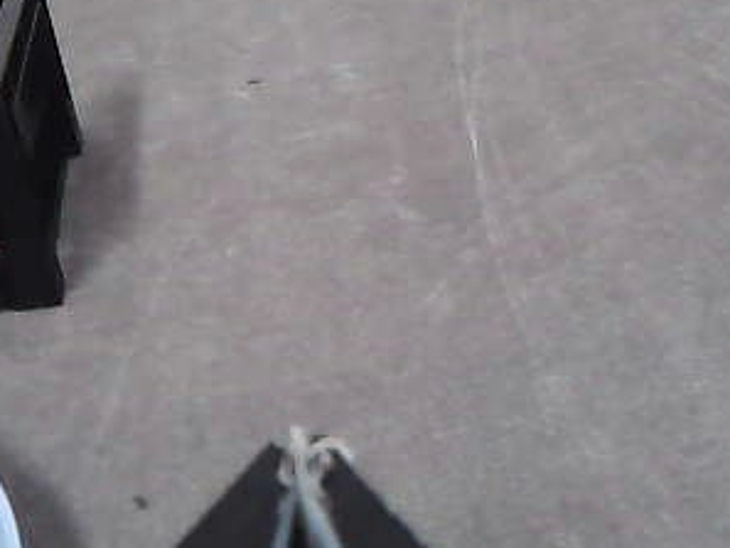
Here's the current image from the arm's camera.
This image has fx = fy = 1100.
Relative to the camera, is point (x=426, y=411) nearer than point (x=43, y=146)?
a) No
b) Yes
b
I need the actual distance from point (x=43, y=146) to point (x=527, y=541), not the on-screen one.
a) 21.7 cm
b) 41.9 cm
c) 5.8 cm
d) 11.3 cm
a
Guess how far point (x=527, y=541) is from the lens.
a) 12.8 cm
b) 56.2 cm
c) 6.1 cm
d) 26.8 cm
d
